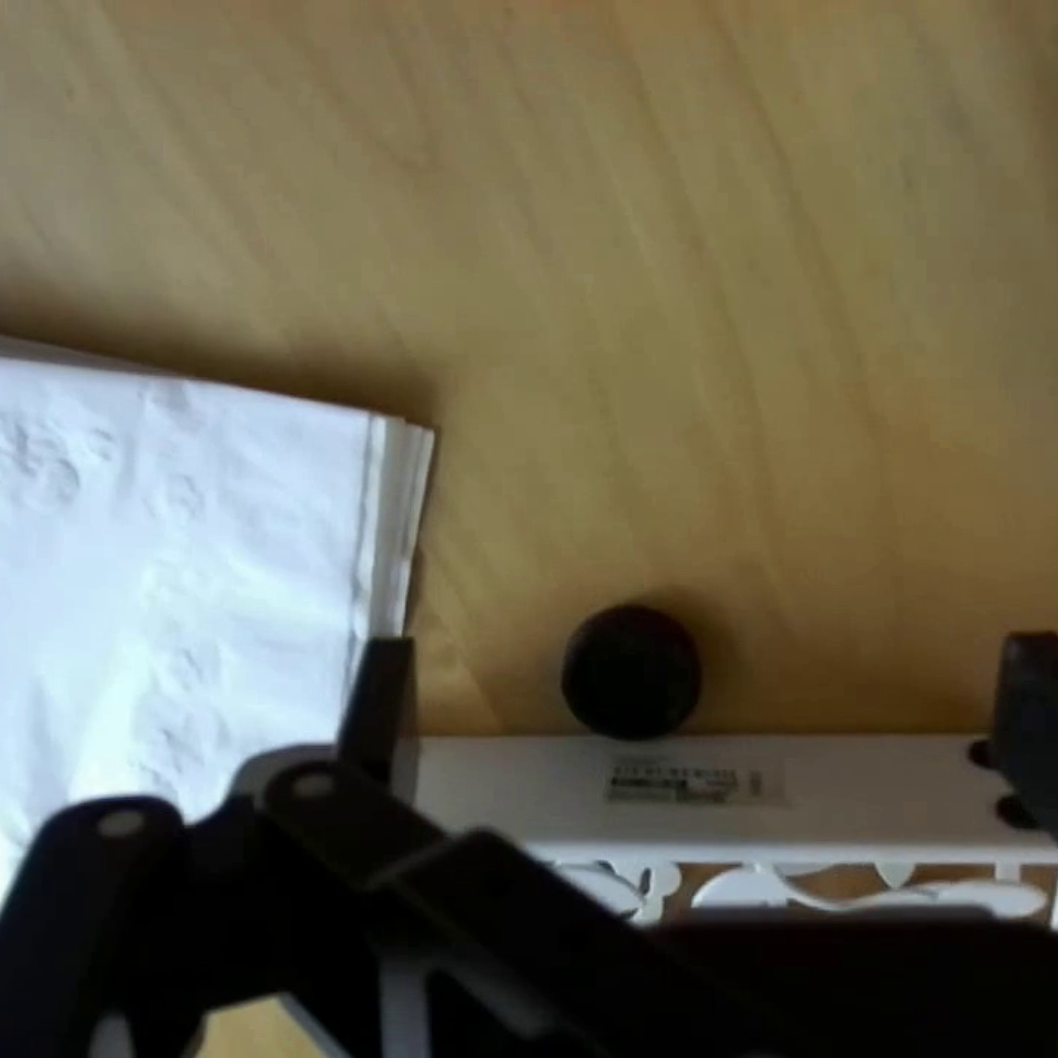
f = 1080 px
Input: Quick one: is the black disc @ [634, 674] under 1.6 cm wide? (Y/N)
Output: N
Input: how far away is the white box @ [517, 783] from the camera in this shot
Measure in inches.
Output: Depth: 9.5 in.
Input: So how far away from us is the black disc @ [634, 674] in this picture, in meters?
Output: It's roughly 0.235 m from the lens.
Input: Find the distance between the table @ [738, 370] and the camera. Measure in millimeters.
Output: Its depth is about 211 mm.
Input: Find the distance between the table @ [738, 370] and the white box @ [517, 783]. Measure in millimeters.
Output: My estimate is 102 mm.
